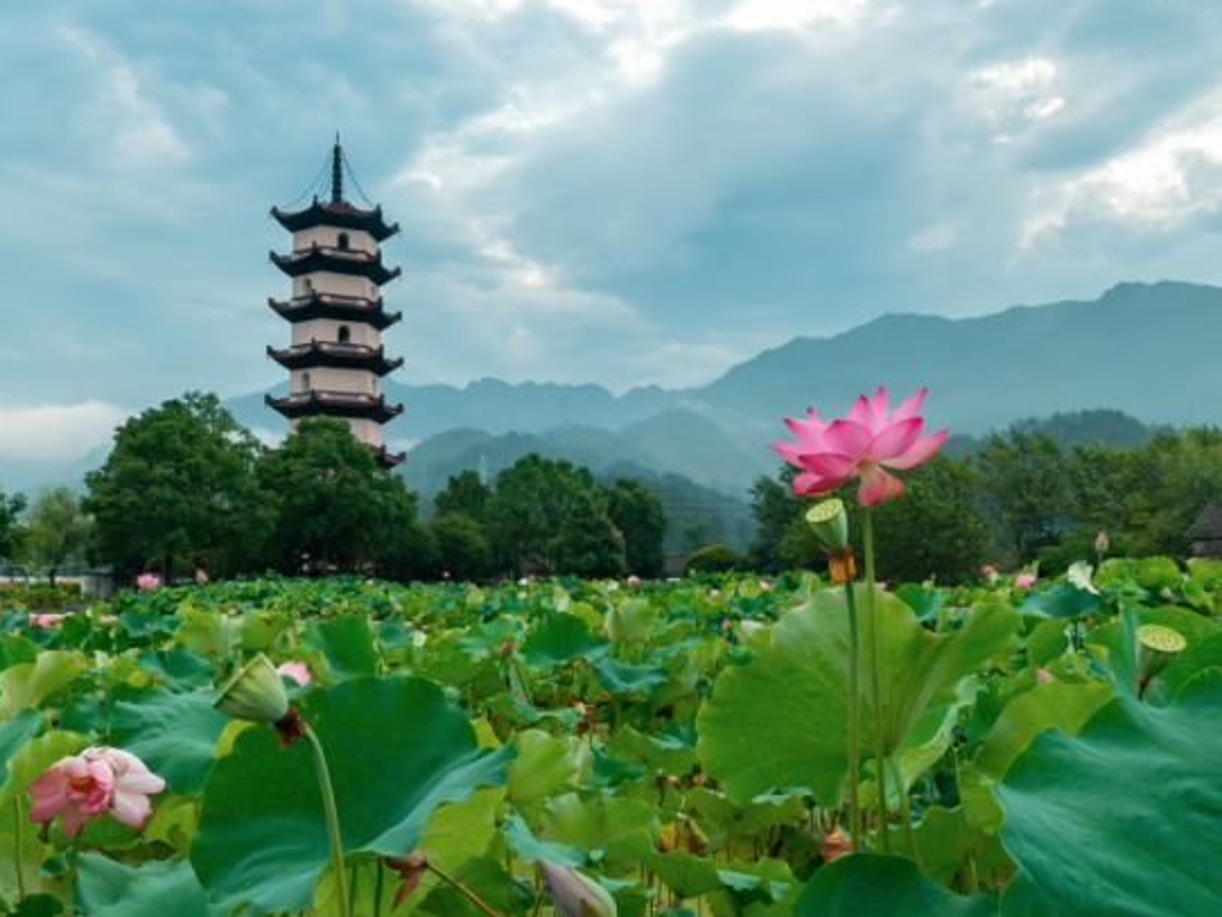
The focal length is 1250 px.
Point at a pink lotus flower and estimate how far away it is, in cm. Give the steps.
Position in the image: (859, 448)
Edge pixels: (787, 459), (949, 430)
Apparent span = √((949 − 787)² + (459 − 430)²) = 165 px
Physical span ≈ 21.0 cm
Depth = focal length × physical span / apparent span = 1250 × 21.0 / 165 = 159.1 cm
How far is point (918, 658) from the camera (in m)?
1.58
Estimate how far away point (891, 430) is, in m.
1.58
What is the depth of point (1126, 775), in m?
1.50
